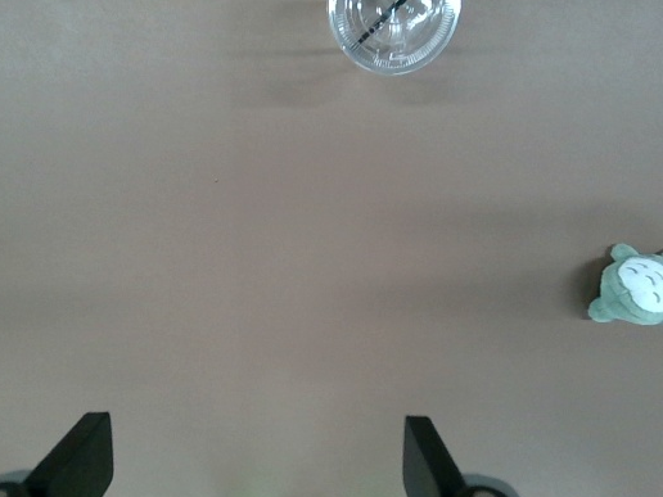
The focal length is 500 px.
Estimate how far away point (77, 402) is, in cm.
61.6
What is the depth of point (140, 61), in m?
0.51
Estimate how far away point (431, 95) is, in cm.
51.9
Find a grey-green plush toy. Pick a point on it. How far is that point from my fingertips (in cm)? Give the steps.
Where the fingertips would meet: at (263, 428), depth ~ 16.4 cm
Grey-green plush toy: at (645, 287), depth ~ 52.1 cm
Ahead = object depth - fingertip depth = 52.1 - 16.4 = 35.7 cm
Right of the fingertips ~ 38.0 cm
Down from the fingertips ~ -1.8 cm
Straight-line distance = sqrt(ahead**2 + right**2 + down**2) = sqrt(35.7**2 + 38.0**2 + (-1.8)**2) = 52.2 cm
